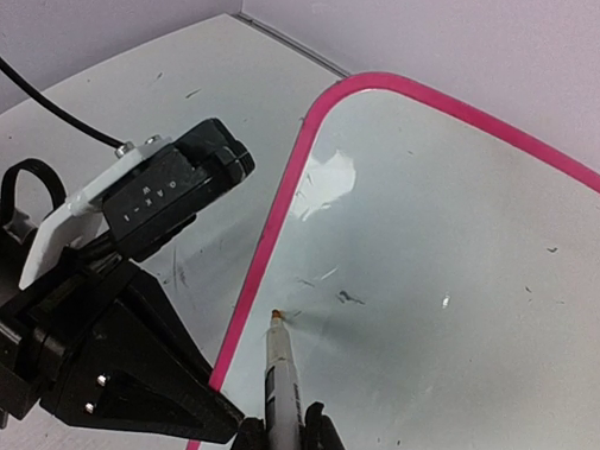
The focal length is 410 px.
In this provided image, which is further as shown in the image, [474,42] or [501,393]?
[474,42]

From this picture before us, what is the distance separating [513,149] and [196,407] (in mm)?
157

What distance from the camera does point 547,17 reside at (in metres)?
0.359

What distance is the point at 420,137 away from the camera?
12.4 cm

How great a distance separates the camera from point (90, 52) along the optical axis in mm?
519

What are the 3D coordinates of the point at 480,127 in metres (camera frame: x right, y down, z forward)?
(0.057, -0.031, 0.119)

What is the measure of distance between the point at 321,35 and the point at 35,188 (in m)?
0.474

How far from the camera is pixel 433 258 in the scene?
0.136 metres

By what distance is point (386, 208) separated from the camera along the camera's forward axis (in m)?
0.133

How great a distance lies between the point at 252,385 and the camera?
0.542ft

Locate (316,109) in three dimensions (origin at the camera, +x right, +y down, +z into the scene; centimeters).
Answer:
(0.6, -3.8, 13.0)

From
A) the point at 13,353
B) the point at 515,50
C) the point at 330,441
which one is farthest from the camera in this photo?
the point at 515,50

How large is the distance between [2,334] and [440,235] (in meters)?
0.153

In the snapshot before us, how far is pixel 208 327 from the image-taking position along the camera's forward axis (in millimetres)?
320

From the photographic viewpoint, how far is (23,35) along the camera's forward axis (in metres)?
0.408

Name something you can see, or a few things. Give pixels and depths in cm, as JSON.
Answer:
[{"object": "pale marker", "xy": [286, 388], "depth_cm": 10.2}]

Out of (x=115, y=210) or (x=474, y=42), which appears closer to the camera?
(x=115, y=210)

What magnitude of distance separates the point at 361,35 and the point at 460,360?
20.74 inches
